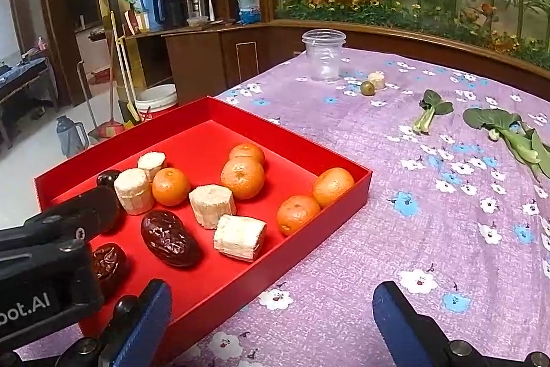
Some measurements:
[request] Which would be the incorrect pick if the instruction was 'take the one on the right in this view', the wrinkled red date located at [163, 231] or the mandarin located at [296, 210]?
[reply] the wrinkled red date
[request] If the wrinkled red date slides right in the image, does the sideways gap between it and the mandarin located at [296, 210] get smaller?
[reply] yes
